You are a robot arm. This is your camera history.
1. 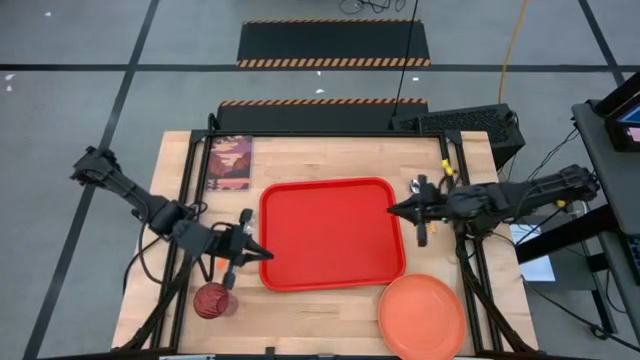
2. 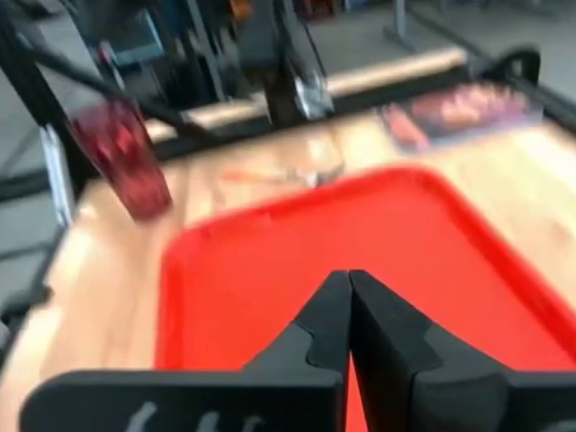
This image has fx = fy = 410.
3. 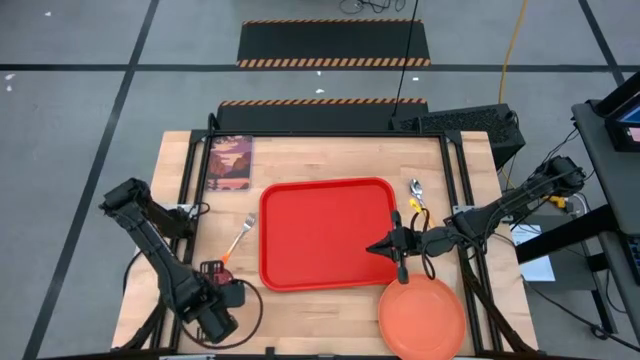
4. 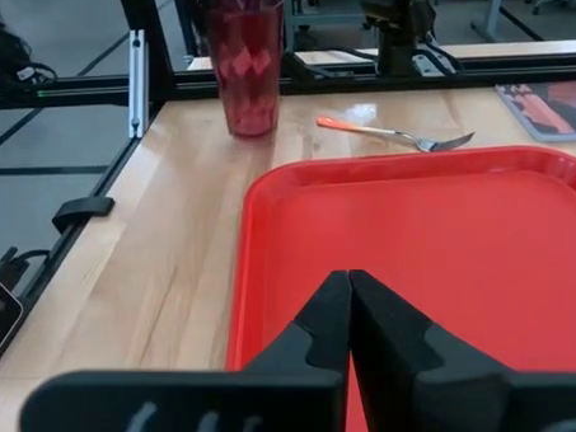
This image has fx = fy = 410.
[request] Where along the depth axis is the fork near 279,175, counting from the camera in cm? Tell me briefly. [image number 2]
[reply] About 59 centimetres from the camera.
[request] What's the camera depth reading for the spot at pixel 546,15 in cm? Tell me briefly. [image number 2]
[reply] The camera is 296 centimetres from the spot at pixel 546,15.
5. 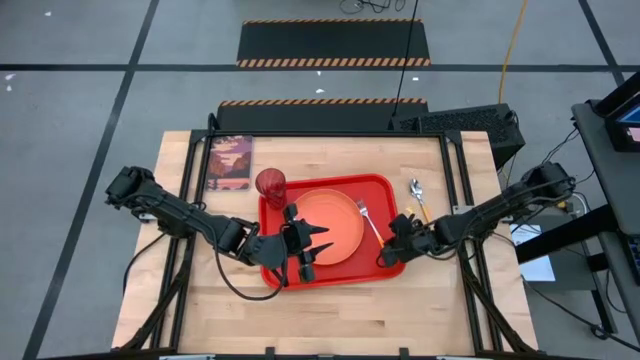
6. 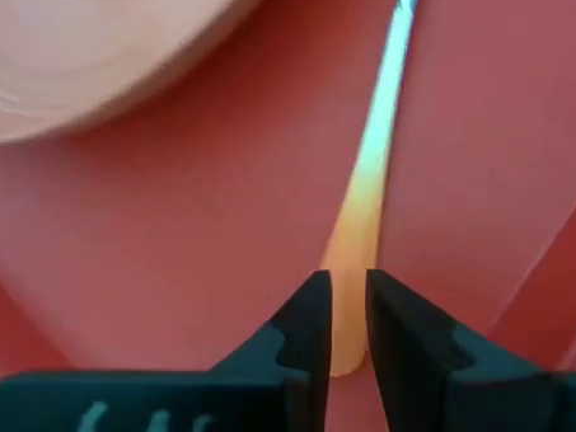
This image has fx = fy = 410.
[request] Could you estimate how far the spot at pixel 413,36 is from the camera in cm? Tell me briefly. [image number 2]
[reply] It's about 316 centimetres away.
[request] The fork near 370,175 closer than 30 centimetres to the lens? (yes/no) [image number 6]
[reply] Yes
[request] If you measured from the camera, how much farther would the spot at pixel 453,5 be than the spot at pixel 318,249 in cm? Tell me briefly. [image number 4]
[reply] Just about 316 centimetres.
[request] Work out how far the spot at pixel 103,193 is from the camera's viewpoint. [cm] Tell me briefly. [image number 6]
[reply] The camera is 17 centimetres from the spot at pixel 103,193.
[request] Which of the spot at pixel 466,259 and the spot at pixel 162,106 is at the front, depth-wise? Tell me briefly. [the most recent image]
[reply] The spot at pixel 466,259 is the nearer one.
